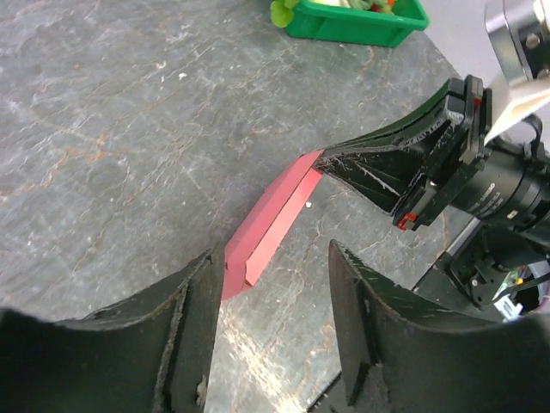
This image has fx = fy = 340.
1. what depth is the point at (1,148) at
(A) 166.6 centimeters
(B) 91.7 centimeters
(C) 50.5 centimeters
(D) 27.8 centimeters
D
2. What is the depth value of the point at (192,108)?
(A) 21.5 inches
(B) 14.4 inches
B
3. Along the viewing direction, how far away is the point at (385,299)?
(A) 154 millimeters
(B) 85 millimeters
B
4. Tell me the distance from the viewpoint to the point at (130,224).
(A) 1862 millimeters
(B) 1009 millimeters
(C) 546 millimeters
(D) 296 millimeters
D
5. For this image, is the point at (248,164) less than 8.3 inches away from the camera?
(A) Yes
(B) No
B
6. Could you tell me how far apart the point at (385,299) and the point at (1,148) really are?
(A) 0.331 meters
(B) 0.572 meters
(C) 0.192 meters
A
